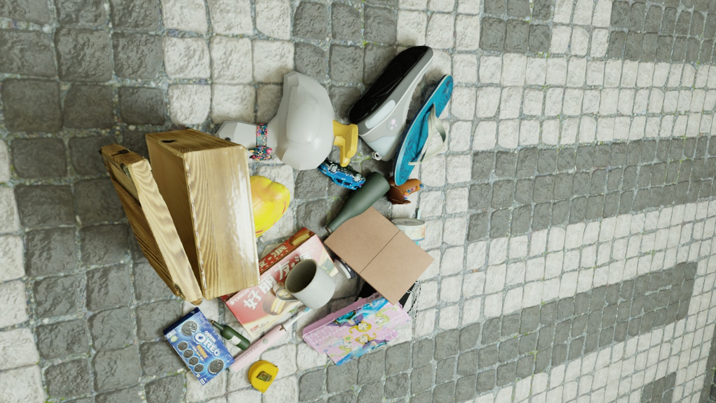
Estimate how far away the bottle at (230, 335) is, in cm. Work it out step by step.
Edges: (210, 320), (247, 347)
Physical span across the line of sight ≈ 9.8 cm
Apparent span = √((247 − 210)² + (347 − 320)²) = 46 px
Focal length ≈ 510 px
Depth = focal length × physical span ÷ apparent span = 510 × 9.8 ÷ 46 = 108.7 cm
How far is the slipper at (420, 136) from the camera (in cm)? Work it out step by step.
Edges: (447, 74), (396, 184)
Physical span across the line of sight ≈ 27.6 cm
Apparent span = √((447 − 396)² + (184 − 74)²) = 121 px
Depth = focal length × physical span ÷ apparent span = 510 × 27.6 ÷ 121 = 116.3 cm
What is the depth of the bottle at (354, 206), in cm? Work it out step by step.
Edges: (326, 229), (384, 177)
Physical span across the line of sight ≈ 17.6 cm
Apparent span = √((384 − 326)² + (229 − 177)²) = 78 px
Depth = focal length × physical span ÷ apparent span = 510 × 17.6 ÷ 78 = 115.1 cm
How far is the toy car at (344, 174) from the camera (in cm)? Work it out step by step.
Edges: (324, 160), (360, 187)
Physical span across the line of sight ≈ 9.8 cm
Apparent span = √((360 − 324)² + (187 − 160)²) = 45 px
Depth = focal length × physical span ÷ apparent span = 510 × 9.8 ÷ 45 = 111.1 cm
